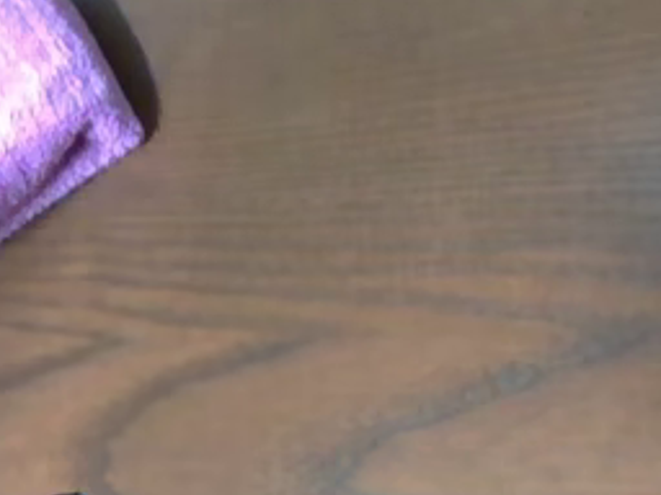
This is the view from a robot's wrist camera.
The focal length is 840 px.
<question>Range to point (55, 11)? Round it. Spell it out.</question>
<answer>fifteen inches</answer>
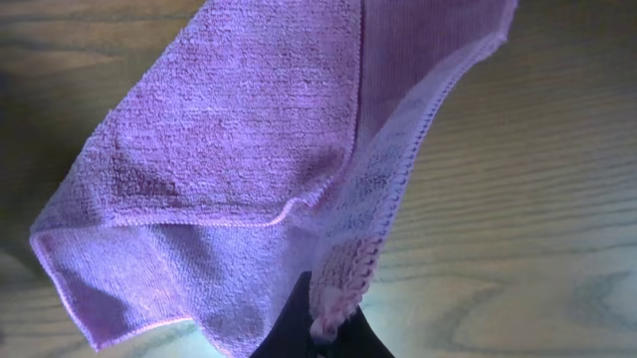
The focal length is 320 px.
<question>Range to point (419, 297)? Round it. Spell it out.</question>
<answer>eight inches</answer>
